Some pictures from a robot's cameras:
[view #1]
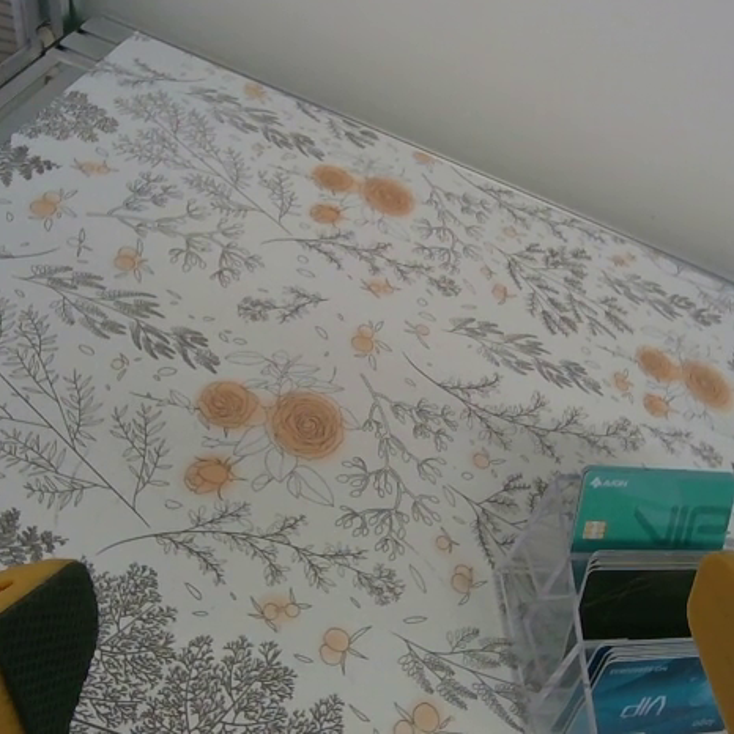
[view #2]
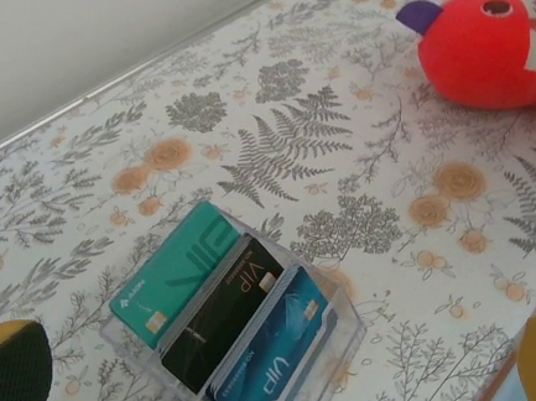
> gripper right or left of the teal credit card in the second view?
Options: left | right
right
